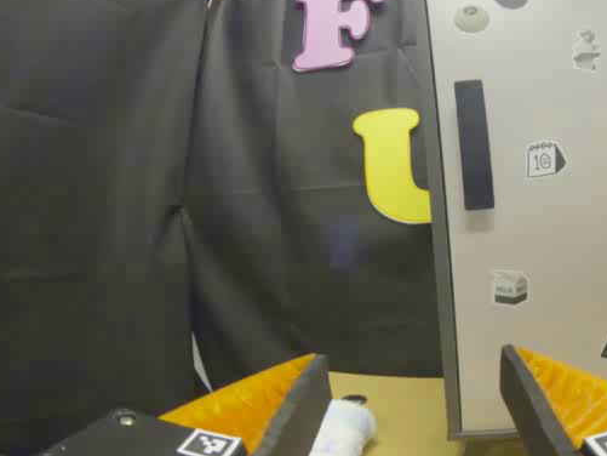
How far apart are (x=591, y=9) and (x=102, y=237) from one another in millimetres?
1164

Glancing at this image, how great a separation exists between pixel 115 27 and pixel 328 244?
39.22 inches

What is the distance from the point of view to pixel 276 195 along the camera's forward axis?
1.118 m

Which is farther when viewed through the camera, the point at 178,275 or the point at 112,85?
the point at 178,275

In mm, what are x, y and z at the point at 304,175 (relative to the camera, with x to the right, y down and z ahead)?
(2, -167, 1088)

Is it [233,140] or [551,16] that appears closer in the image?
[551,16]

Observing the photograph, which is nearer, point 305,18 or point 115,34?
point 115,34

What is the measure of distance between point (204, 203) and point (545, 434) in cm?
119.3

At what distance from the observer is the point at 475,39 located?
0.378 metres

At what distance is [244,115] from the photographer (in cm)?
119.2

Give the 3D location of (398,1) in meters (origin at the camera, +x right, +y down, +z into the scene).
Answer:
(0.267, -0.824, 1.024)

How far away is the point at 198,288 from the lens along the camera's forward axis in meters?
1.211

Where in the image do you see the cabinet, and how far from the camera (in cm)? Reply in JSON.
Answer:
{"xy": [587, 169], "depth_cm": 32.5}

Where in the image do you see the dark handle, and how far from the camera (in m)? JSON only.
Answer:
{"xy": [473, 144], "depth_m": 0.361}

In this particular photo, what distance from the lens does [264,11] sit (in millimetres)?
1210

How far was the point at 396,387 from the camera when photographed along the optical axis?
90.2 cm

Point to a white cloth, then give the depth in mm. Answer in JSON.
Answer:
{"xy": [341, 438], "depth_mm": 578}

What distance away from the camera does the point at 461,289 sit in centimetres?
41.5

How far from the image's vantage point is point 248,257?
45.33 inches

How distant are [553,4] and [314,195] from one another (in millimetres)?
822
